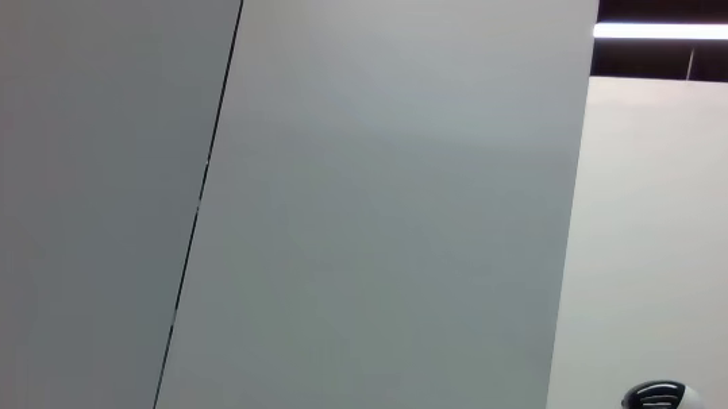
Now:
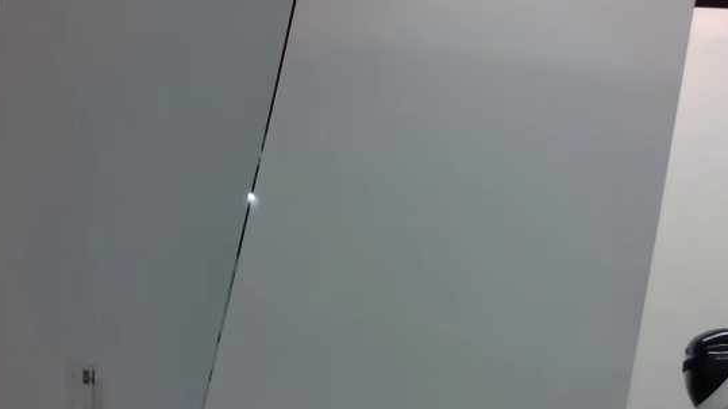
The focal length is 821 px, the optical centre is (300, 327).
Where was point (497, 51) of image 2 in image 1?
[412, 129]
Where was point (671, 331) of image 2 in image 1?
[612, 384]
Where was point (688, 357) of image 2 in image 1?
out of view
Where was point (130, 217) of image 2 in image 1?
[64, 287]
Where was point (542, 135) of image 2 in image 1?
[455, 205]
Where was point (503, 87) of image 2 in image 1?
[418, 161]
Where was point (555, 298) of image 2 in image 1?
[472, 356]
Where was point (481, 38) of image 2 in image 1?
[398, 117]
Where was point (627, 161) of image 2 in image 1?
[532, 228]
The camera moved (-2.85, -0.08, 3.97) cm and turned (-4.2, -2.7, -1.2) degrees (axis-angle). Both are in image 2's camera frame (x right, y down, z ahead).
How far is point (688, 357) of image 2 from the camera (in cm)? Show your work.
In image 1: out of view, so can't triangulate
Depth: about 196.4 cm
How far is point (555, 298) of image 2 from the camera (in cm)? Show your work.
In image 1: (472, 356)
Lens distortion: small
With the camera's turn undone = (472, 356) rotated by (4.2, 2.7, 1.2) degrees = (513, 300)
Parallax in x = 513 - 555 = -42 px
Pixels from centre = 513 - 300 = 213 px
Depth = (focal length * move right - pixels from centre * move ahead) / parallax = (821 * (-2.85) - 213 * 3.97) / (-42) = (-2339.85 - 845.61) / (-42) = -3185.46 / (-42) = 75.8 cm
